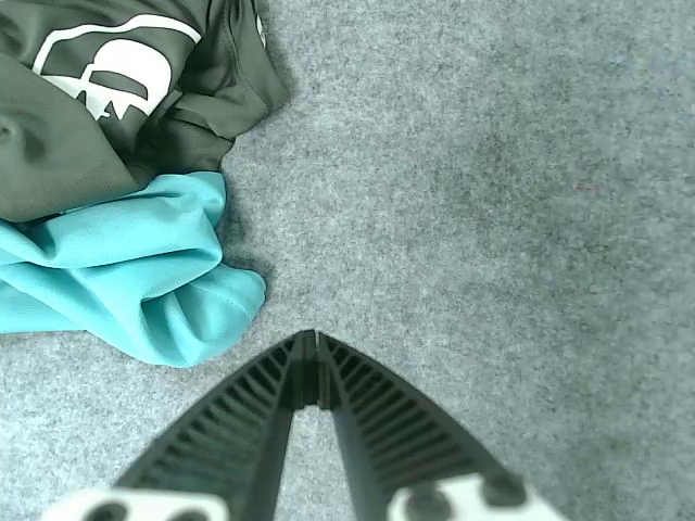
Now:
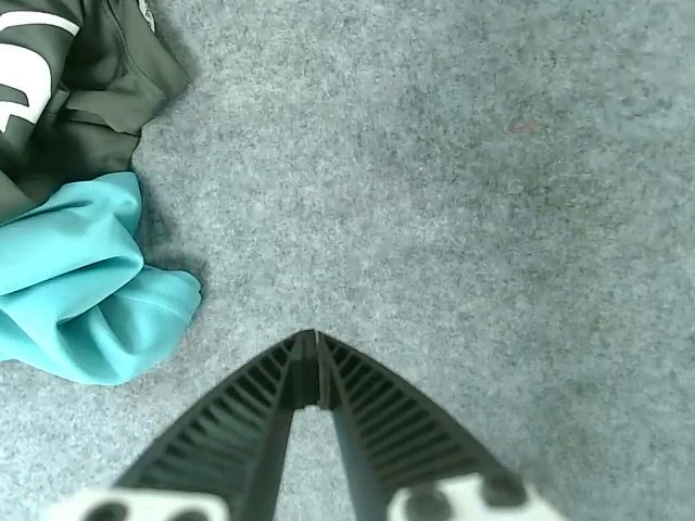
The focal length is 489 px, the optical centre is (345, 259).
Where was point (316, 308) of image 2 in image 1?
[371, 327]
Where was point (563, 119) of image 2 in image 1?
[628, 187]
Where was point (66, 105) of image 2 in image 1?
[176, 104]
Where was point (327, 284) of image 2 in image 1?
[385, 306]
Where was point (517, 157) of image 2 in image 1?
[581, 215]
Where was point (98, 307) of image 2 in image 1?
[174, 293]
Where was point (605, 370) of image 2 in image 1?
[641, 430]
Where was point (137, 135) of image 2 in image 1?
[231, 140]
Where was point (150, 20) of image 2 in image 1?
[263, 40]
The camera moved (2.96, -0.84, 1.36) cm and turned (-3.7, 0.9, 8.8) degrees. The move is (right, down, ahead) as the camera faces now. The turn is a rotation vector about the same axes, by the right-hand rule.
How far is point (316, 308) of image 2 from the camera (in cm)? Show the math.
Same point in image 1: (371, 327)
Lens distortion: small
Corrected for the turn = (371, 327) rotated by (3.7, -0.9, -8.8) degrees = (371, 291)
Shift in x = 371 - 316 = 55 px
Pixels from centre = 371 - 345 = 26 px
Depth = (focal length * move right - pixels from centre * move ahead) / shift = (489 * 2.96 - 26 * 1.36) / 55 = (1447.44 - 35.36) / 55 = 1412.08 / 55 = 25.7 cm
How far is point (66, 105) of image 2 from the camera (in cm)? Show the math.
Same point in image 1: (176, 104)
Lens distortion: small
Corrected for the turn = (176, 104) rotated by (3.7, -0.9, -8.8) degrees = (139, 97)
Shift in x = 139 - 66 = 73 px
Pixels from centre = 139 - 345 = -206 px
Depth = (focal length * move right - pixels from centre * move ahead) / shift = (489 * 2.96 - (-206) * 1.36) / 73 = (1447.44 - (-280.16)) / 73 = 1727.6 / 73 = 23.7 cm
